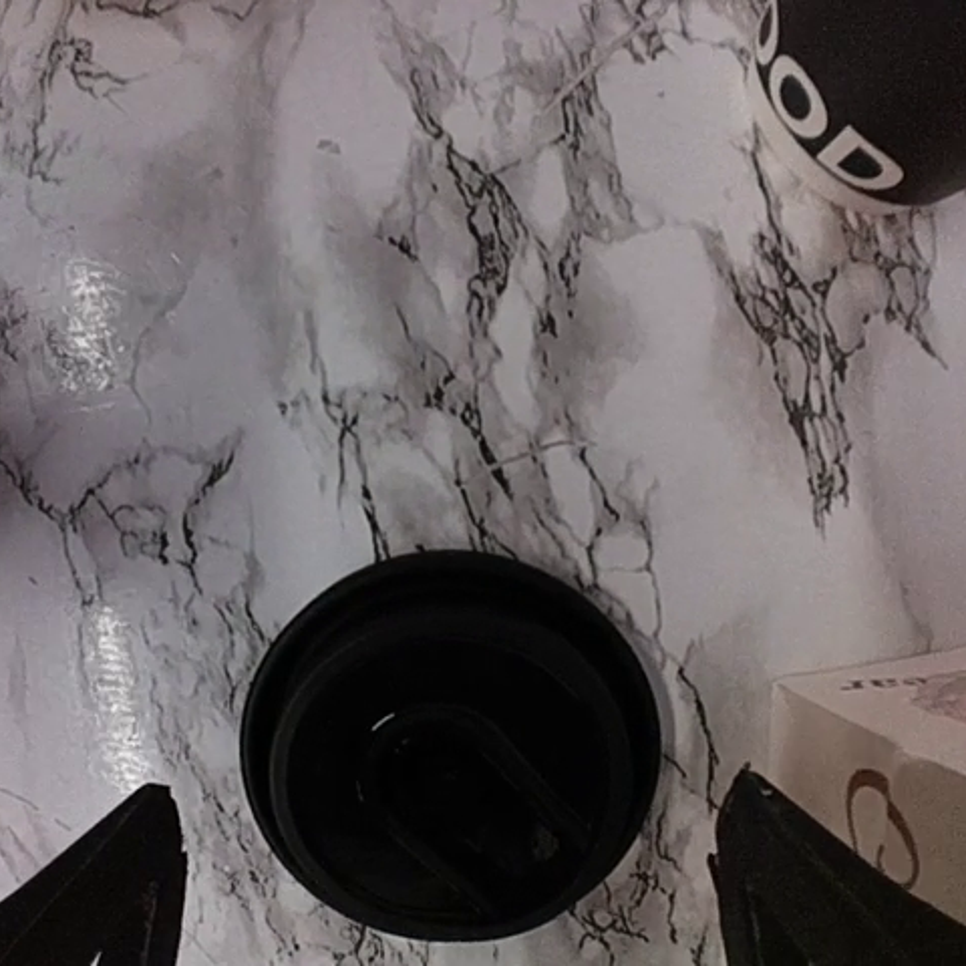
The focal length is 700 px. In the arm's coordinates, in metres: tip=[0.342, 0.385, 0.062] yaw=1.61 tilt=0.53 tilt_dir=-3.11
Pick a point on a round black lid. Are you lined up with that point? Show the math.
Round black lid: pixel (453, 735)
Going straight down, the gripper lands at: (450, 760)
Offset right in the image ~ 0.001 m
Offset up in the image ~ 0.006 m
Image right, in the arm's axes = (cos(yaw), sin(yaw)) = (cos(1.61), sin(1.61)) = (-0.039, 0.999)
Image up, in the arm's axes = (-sin(yaw), cos(yaw)) = (-0.999, -0.039)
Move = offset right * image right + offset up * image up = 0.001 * (-0.039, 0.999) + 0.006 * (-0.999, -0.039) = (-0.006, 0.001) m
New position = tip + move = (0.342, 0.385) + (-0.006, 0.001) = (0.336, 0.386) m
Length of the move = sqrt((-0.006)**2 + 0.001**2) = 0.006 m
Lined up (within 0.02 m)? 0.006 < 0.02, so yes
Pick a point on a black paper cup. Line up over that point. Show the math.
Black paper cup: pixel (892, 101)
Going straight down, the gripper lands at: (450, 760)
Offset right in the image ~ 0.087 m
Offset up in the image ~ 0.123 m
Image right, in the arm's axes = (cos(yaw), sin(yaw)) = (cos(1.61), sin(1.61)) = (-0.039, 0.999)
Image up, in the arm's axes = (-sin(yaw), cos(yaw)) = (-0.999, -0.039)
Move = offset right * image right + offset up * image up = 0.087 * (-0.039, 0.999) + 0.123 * (-0.999, -0.039) = (-0.126, 0.082) m
New position = tip + move = (0.342, 0.385) + (-0.126, 0.082) = (0.216, 0.467) m
Length of the move = sqrt((-0.126)**2 + 0.082**2) = 0.150 m
Lined up before moving (within 0.02 m)? 0.150 >= 0.02, so no
